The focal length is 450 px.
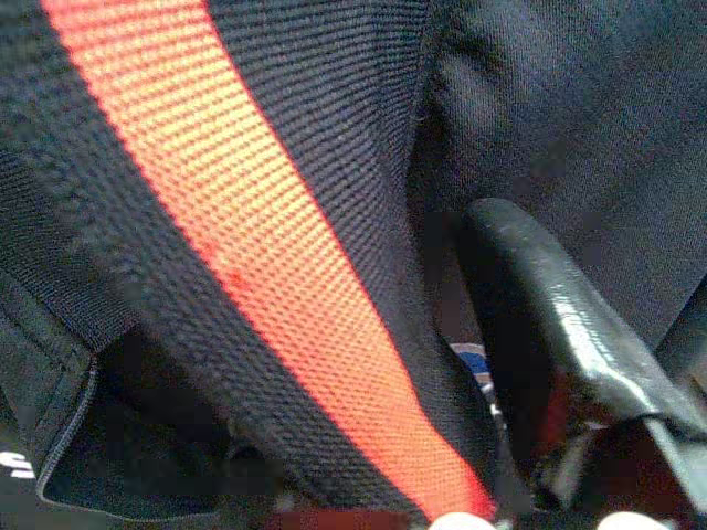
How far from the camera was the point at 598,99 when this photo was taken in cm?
8.4

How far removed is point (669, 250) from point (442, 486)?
76 mm

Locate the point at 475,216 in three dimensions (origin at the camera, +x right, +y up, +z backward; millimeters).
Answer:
(22, 7, -78)

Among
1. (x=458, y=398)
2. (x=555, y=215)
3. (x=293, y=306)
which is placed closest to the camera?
(x=293, y=306)

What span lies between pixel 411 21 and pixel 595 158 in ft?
0.16

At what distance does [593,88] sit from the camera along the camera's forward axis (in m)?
0.08

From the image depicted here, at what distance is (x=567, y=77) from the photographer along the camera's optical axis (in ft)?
0.27

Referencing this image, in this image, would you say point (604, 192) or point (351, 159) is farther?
point (604, 192)

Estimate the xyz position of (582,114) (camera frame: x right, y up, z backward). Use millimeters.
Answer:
(44, 28, -85)

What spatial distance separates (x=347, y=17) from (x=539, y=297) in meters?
0.05

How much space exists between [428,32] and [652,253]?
72mm

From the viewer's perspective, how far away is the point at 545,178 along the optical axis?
0.09m

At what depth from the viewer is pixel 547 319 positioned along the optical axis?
0.191 feet

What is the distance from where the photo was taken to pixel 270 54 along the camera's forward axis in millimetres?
56

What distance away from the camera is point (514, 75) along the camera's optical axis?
80 mm

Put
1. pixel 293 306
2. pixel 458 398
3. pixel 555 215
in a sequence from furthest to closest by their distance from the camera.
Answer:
pixel 555 215 → pixel 458 398 → pixel 293 306

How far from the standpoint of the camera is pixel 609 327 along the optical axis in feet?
0.19

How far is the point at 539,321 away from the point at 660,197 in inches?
2.36

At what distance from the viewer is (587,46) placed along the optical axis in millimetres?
79

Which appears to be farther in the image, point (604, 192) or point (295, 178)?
point (604, 192)

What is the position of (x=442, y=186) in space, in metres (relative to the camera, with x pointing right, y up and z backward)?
(0.018, 0.015, -0.090)
